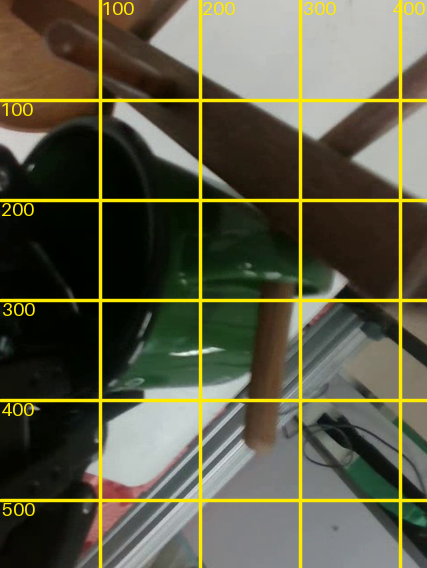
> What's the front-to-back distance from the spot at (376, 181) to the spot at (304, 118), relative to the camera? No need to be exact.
Around 0.38 m
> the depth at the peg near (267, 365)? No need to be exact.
Around 0.14 m
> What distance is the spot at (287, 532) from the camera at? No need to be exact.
Around 0.97 m
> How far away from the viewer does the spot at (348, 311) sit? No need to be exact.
Around 0.88 m
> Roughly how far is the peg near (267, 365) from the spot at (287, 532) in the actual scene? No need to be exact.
Around 0.94 m
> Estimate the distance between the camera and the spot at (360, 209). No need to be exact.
Around 0.12 m
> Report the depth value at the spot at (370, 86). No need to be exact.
Around 0.52 m
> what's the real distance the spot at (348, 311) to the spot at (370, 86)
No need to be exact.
Around 0.43 m
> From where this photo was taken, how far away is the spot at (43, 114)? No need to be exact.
Around 0.36 m
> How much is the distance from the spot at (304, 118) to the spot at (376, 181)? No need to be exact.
Around 0.40 m
